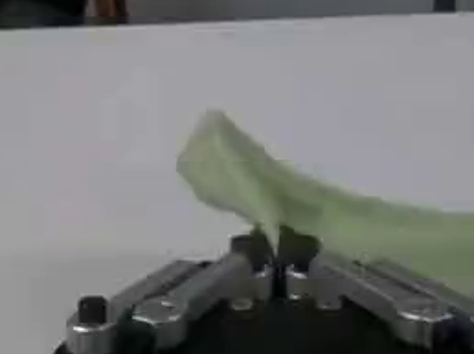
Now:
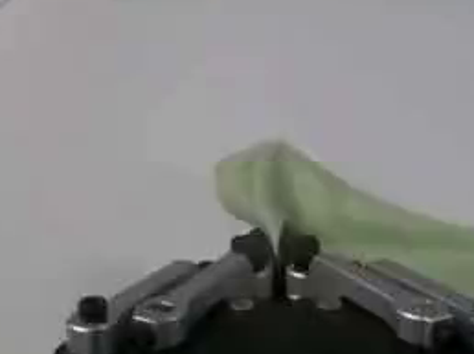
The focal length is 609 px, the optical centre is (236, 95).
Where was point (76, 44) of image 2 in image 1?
out of view
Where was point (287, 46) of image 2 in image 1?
[201, 105]
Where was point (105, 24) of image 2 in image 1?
out of view
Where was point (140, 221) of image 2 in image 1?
out of view
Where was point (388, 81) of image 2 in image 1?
[335, 152]
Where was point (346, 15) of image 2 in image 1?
[272, 56]
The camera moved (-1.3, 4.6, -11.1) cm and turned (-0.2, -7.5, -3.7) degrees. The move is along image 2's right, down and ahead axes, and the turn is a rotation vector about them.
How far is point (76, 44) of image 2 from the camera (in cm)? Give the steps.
Match in image 1: out of view, so can't triangulate
Estimated depth ~ 53.8 cm
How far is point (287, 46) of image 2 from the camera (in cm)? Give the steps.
Match in image 1: (201, 105)
Lens distortion: small
Without the rotation = (201, 105) rotated by (0.2, 7.5, 3.7) degrees = (280, 103)
Disparity in y = 103 - 46 = 57 px
Pixels from centre = 103 - 95 = 8 px
Depth = (focal length * move down - pixels from centre * move ahead) / disparity = (609 * 4.6 - 8 * (-11.1)) / 57 = (2801.4 - (-88.8)) / 57 = 2890.2 / 57 = 50.7 cm
